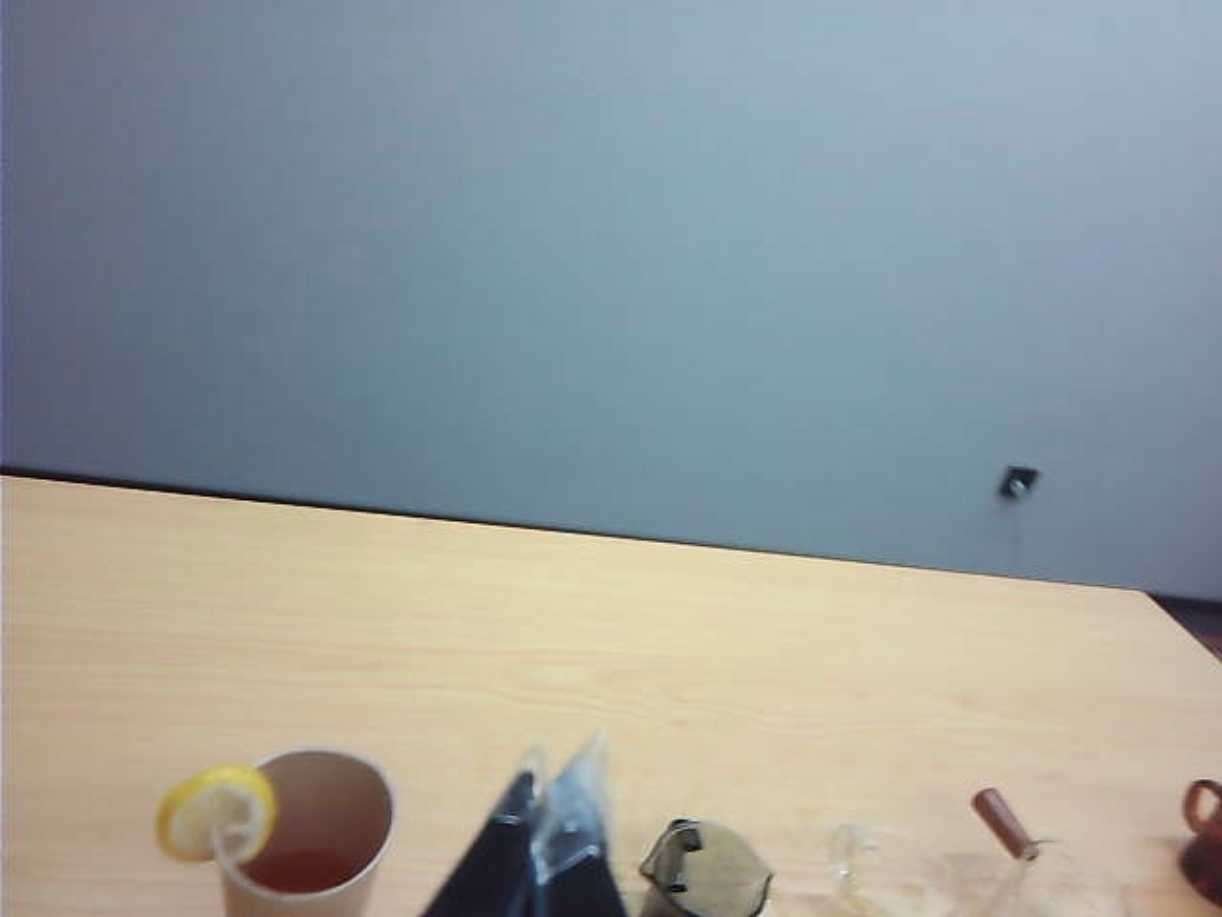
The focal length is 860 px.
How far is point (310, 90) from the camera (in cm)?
157.0
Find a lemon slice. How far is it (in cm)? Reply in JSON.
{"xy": [214, 814], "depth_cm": 35.6}
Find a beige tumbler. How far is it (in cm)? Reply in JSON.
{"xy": [306, 841], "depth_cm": 41.2}
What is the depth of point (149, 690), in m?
0.527
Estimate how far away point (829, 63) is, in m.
1.643
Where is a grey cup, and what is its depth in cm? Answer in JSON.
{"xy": [707, 868], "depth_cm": 46.3}
